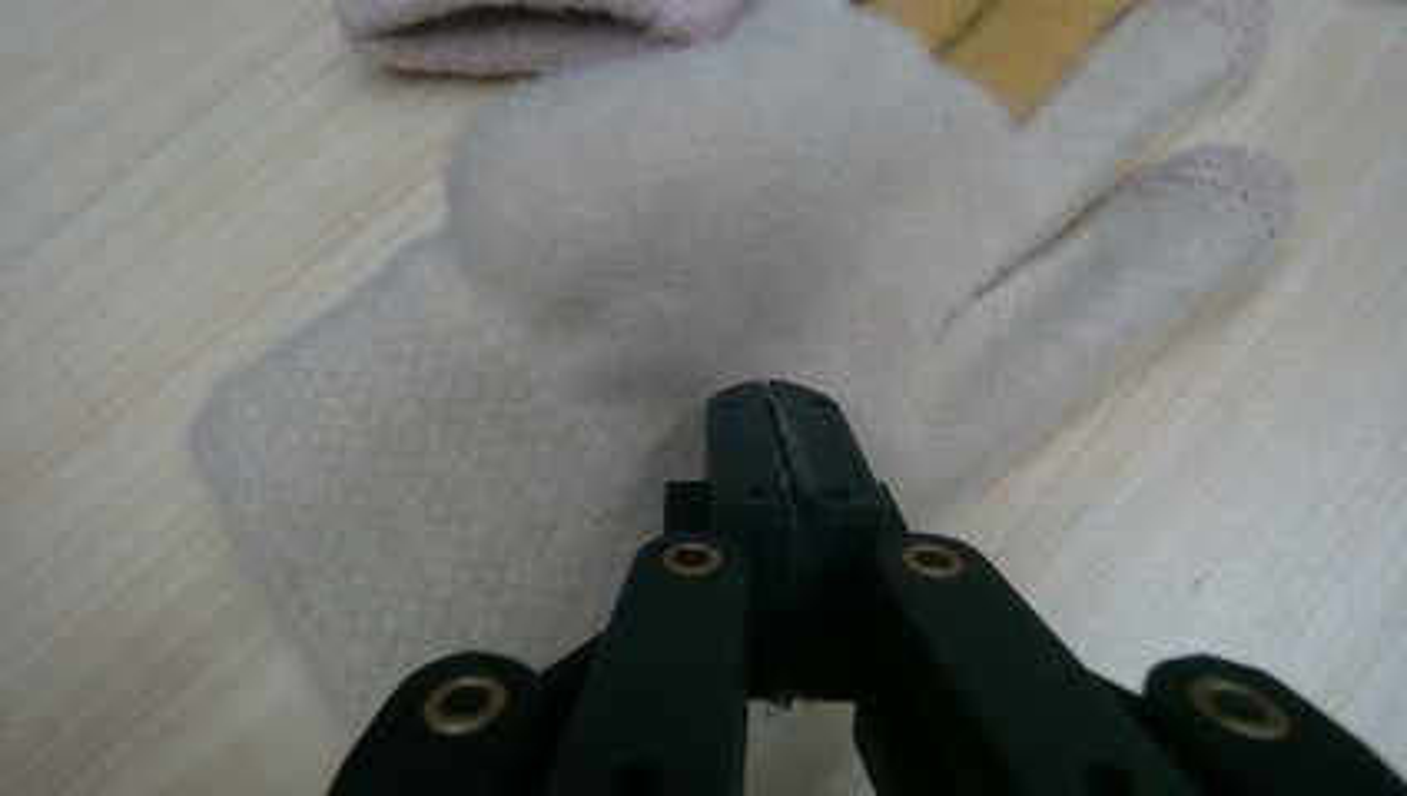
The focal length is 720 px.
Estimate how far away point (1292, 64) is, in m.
0.136
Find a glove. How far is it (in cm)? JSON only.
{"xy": [472, 38], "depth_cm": 14.1}
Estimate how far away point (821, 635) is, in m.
0.077
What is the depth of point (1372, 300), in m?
0.118
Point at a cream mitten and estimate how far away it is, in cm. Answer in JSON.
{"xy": [758, 207], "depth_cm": 11.4}
